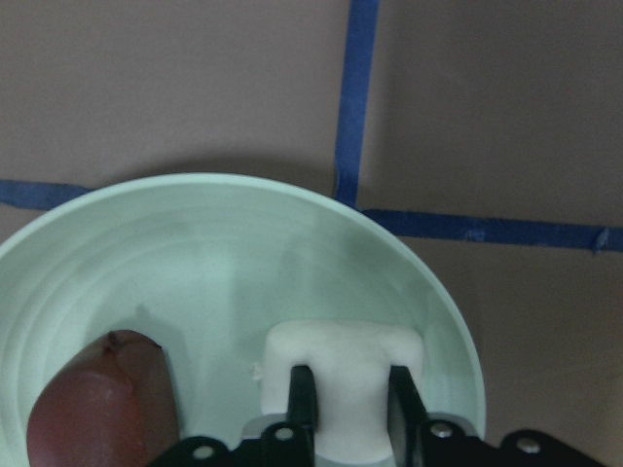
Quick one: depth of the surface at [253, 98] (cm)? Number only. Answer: 15.9
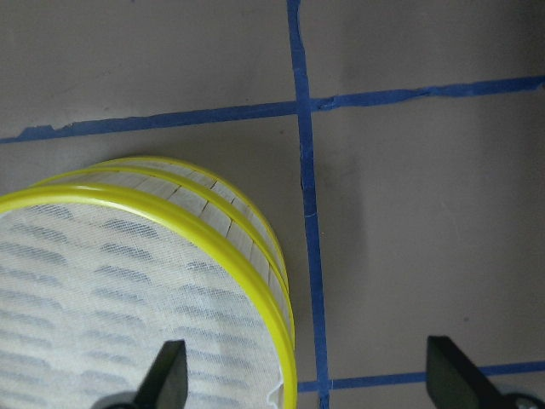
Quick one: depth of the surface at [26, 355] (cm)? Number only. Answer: 24.1
